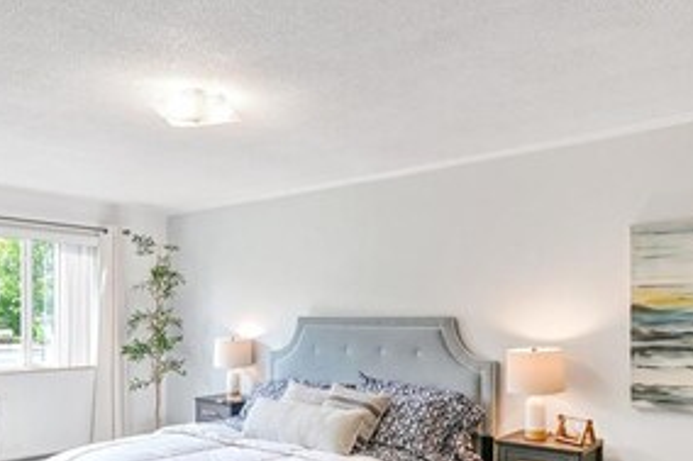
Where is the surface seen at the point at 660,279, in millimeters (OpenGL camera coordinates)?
(1675, -280, -3436)

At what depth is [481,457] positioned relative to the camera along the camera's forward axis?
3871 mm

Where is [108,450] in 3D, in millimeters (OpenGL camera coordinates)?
(-1283, -1203, -3416)

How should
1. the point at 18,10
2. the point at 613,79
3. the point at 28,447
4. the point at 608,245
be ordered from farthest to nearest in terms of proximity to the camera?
the point at 28,447
the point at 608,245
the point at 613,79
the point at 18,10

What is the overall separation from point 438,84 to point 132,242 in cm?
403

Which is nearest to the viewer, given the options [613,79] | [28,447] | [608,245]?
[613,79]

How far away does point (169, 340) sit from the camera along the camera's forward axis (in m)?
6.07

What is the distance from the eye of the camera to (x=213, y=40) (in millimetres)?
2582

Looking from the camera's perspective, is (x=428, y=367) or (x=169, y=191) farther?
(x=169, y=191)

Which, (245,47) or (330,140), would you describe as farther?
(330,140)

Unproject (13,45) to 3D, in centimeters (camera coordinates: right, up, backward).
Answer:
(-128, 69, -265)

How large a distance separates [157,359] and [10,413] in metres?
1.28

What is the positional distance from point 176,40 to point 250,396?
3.18 metres

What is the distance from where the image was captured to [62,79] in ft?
9.88

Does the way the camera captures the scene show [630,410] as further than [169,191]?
No

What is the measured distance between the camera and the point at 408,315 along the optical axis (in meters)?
4.55

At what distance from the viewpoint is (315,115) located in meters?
3.50

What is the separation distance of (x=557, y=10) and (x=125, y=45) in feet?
5.24

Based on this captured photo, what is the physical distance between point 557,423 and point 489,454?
490 mm

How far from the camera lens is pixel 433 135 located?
12.7 feet

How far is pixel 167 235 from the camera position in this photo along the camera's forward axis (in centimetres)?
652

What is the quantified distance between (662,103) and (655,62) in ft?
1.95

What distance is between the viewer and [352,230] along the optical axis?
4957mm
